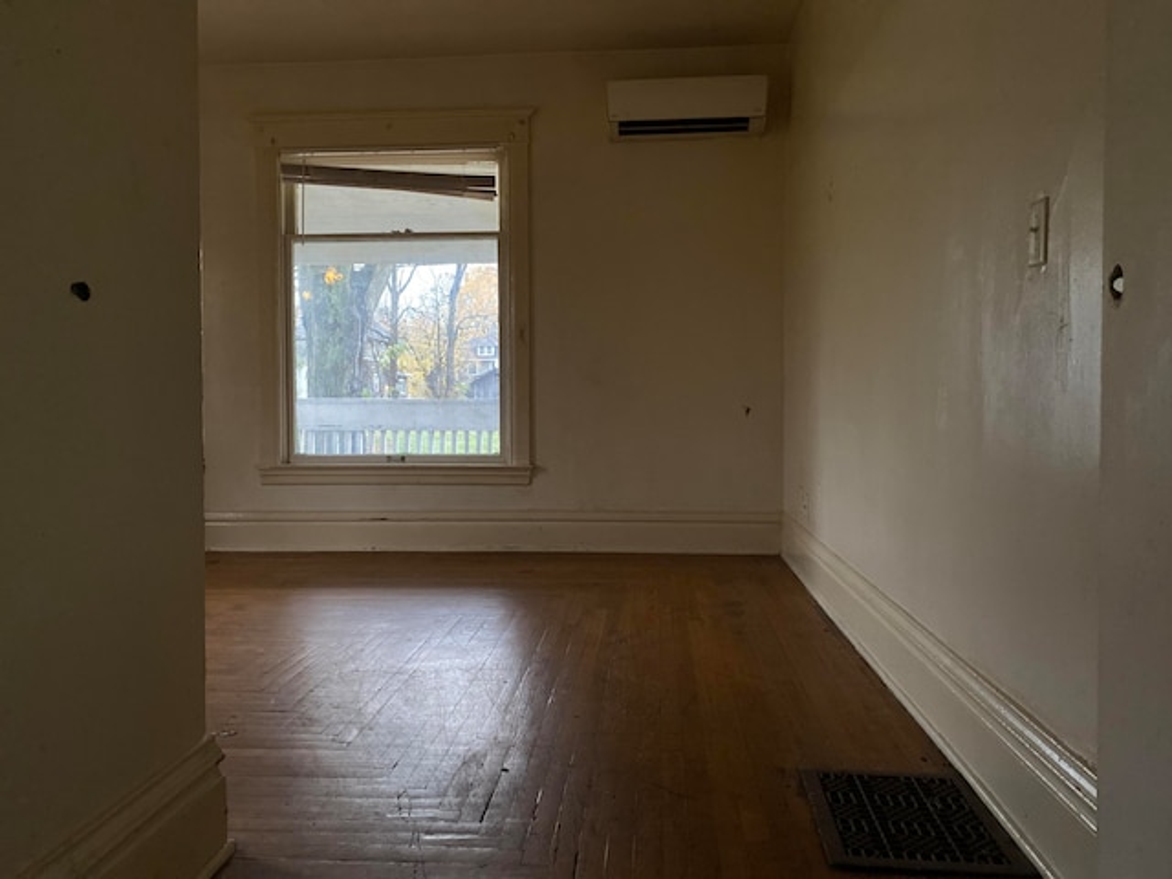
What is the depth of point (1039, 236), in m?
1.367
